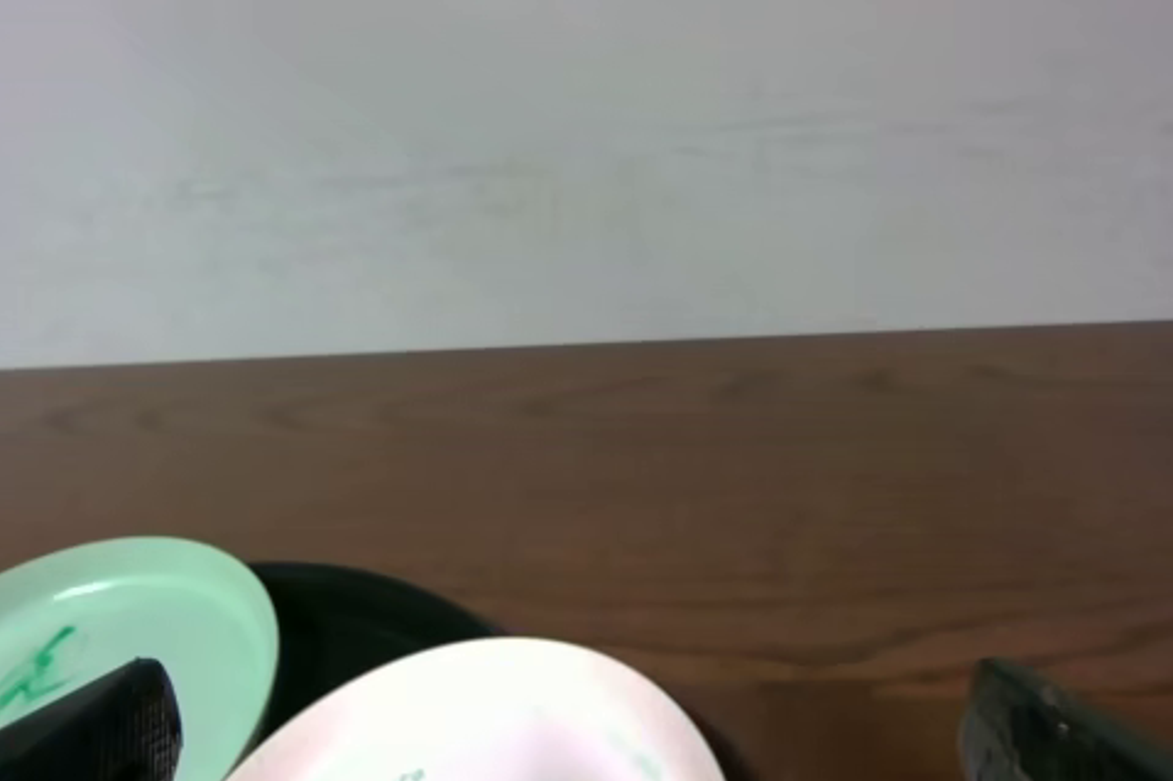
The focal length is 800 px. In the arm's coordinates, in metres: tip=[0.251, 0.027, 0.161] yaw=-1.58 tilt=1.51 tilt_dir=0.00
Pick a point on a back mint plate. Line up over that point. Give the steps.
Back mint plate: pixel (23, 642)
Going straight down, the gripper lands: below the picture
Offset right in the picture ≈ -0.267 m
Offset up in the picture ≈ 0.204 m
Picture right, in the arm's axes = (cos(yaw), sin(yaw)) = (cos(-1.58), sin(-1.58)) = (-0.009, -1.000)
Picture up, in the arm's axes = (-sin(yaw), cos(yaw)) = (1.000, -0.009)
Move = offset right × picture right + offset up × picture up = -0.267 × (-0.009, -1.000) + 0.204 × (1.000, -0.009) = (0.206, 0.265) m
Target = tip + move = (0.251, 0.027) + (0.206, 0.265) = (0.457, 0.292) m
Length of the move = √(0.206² + 0.265²) = 0.336 m
Lined up to begin with (within 0.02 m)? 0.336 ≥ 0.02, so no
